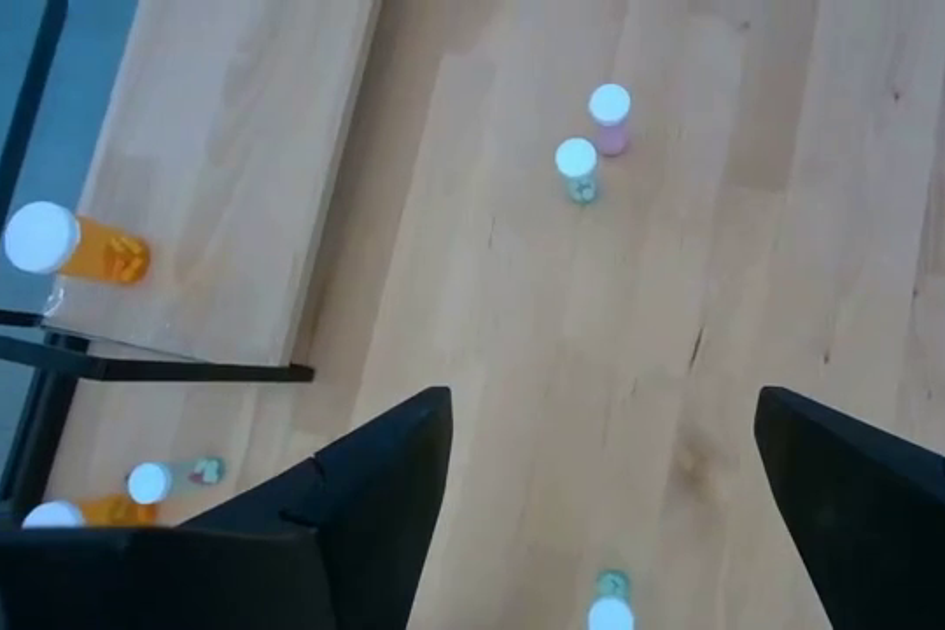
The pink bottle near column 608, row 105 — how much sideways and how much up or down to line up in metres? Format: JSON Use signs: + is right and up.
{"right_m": 0.028, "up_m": 0.062}
